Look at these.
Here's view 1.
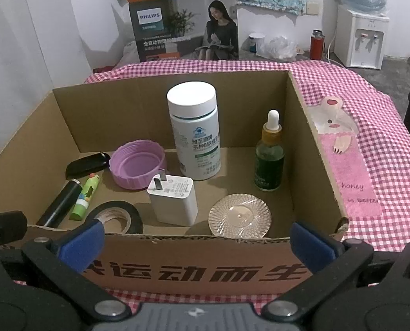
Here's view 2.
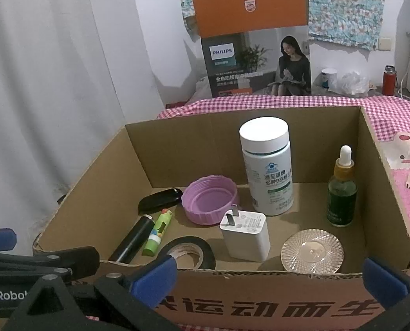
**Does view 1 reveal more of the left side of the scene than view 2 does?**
No

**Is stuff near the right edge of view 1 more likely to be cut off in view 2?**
Yes

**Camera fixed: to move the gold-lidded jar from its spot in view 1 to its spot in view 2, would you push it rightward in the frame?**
Yes

